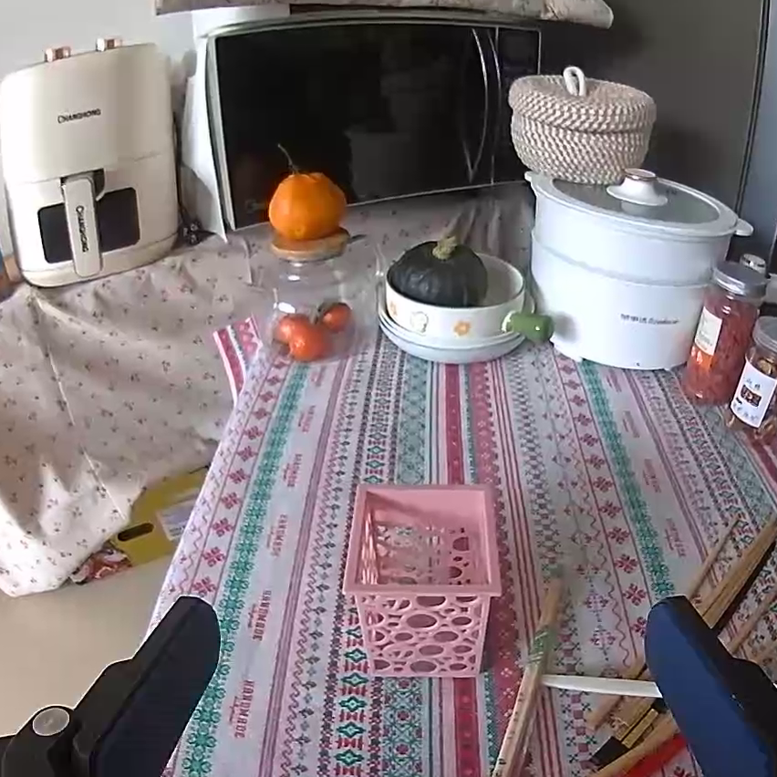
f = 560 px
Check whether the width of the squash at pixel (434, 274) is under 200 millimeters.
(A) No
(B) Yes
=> B
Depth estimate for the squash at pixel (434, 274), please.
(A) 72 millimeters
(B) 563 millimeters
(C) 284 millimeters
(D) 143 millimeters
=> B
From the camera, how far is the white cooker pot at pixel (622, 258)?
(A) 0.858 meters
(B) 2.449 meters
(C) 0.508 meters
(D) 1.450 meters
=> C
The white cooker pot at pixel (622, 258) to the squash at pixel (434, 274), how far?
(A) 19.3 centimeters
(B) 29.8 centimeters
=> A
